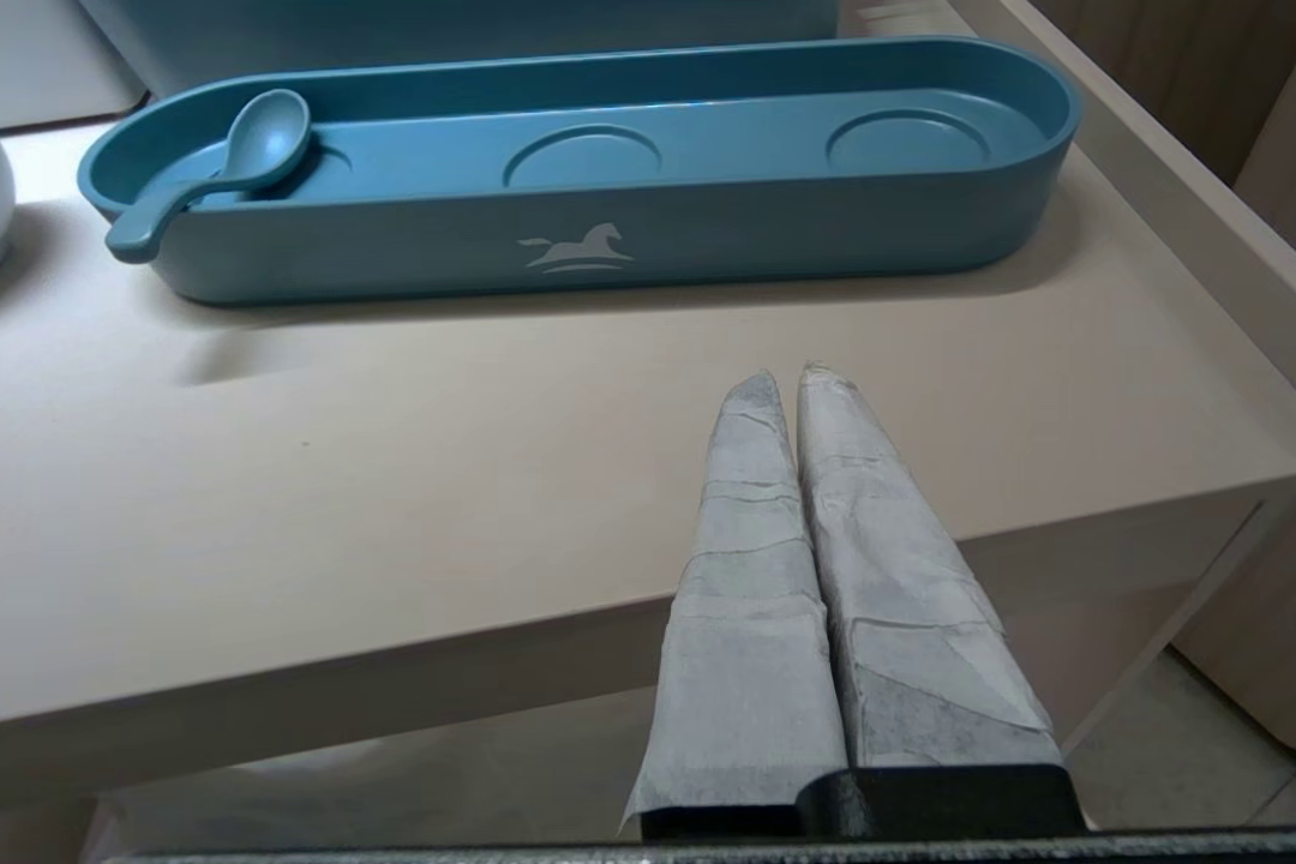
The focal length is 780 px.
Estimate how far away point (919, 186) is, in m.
0.284
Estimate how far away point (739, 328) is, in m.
0.307
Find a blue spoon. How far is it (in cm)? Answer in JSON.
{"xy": [267, 136], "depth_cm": 35.8}
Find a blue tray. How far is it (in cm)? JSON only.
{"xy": [474, 169], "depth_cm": 34.7}
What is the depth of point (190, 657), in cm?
23.0
